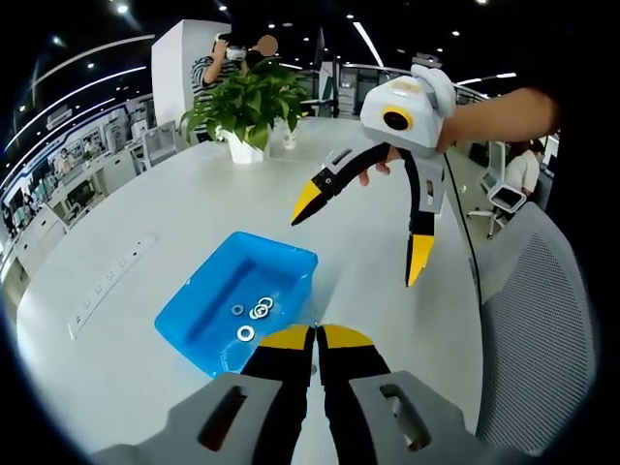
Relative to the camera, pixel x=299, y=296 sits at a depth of 212 millimeters.
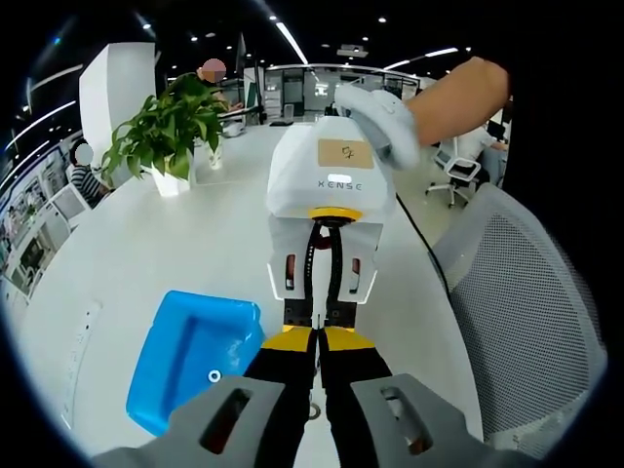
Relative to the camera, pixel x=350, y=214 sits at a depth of 95 millimeters.
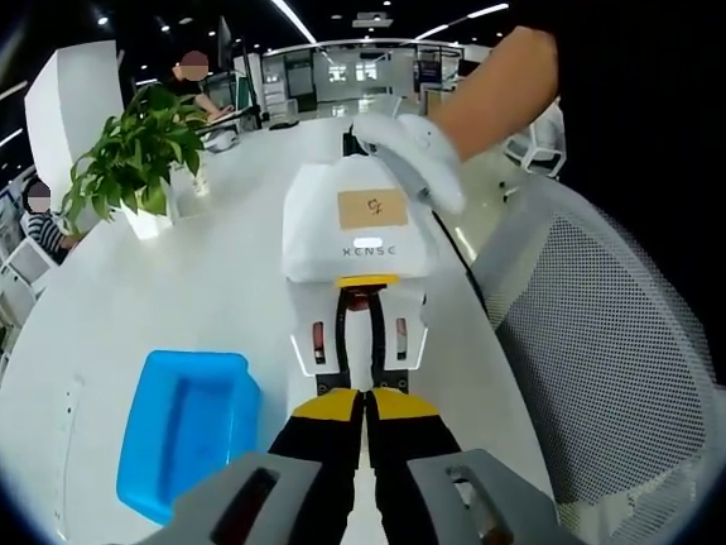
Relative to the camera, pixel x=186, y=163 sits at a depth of 454 millimeters.
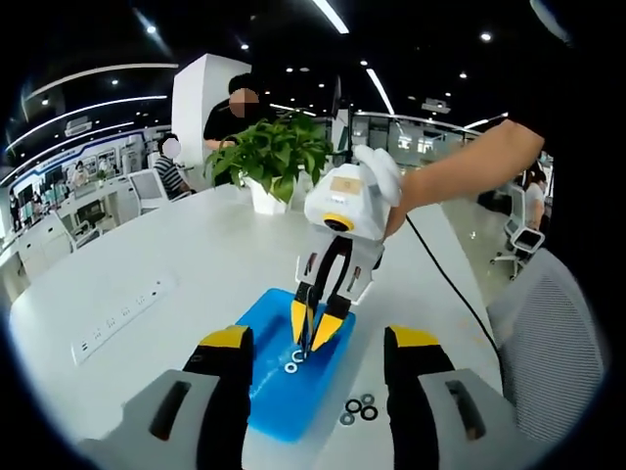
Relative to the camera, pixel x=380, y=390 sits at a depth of 182 millimeters.
